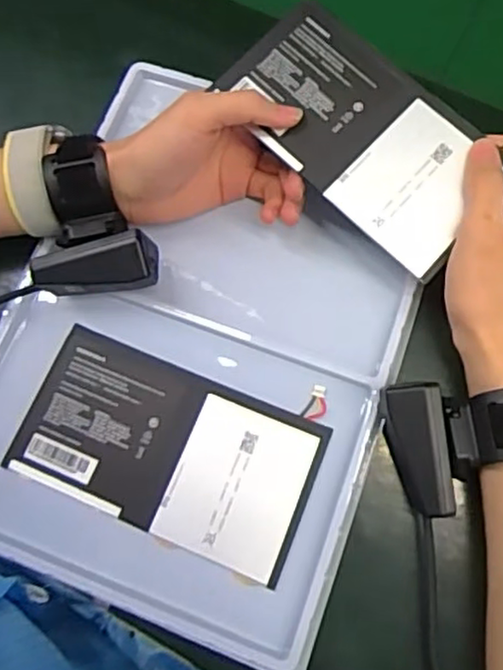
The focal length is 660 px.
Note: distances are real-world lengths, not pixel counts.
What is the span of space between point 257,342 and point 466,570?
0.560ft

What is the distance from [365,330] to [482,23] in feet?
0.821

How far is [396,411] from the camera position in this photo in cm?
36.8

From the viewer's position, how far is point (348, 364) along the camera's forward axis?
39.9 centimetres

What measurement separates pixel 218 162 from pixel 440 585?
27.5 centimetres

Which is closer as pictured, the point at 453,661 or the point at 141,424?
the point at 453,661

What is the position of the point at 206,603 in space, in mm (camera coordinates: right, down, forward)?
(-23, 144, 391)

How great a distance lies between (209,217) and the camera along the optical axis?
1.437 ft

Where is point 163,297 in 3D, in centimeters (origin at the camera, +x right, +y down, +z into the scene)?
(-5.5, -2.5, 42.0)

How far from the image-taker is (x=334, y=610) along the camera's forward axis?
1.277ft

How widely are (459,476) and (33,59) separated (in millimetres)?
409

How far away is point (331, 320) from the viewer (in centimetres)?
41.0

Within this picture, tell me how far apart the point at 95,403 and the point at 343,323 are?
0.521 ft

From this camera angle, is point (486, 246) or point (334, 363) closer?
point (486, 246)

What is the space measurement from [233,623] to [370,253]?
0.226 meters

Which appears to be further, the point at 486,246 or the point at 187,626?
the point at 187,626

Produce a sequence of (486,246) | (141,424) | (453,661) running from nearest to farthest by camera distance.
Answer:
1. (486,246)
2. (453,661)
3. (141,424)

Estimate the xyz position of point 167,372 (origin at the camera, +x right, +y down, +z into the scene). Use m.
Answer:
(-0.051, 0.021, 0.418)

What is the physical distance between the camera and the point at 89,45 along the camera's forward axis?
1.563ft

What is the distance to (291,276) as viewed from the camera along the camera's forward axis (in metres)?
0.423

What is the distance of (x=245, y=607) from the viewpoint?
38.6cm

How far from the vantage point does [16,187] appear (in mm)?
392

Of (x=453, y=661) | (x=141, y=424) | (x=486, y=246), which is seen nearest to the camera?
(x=486, y=246)
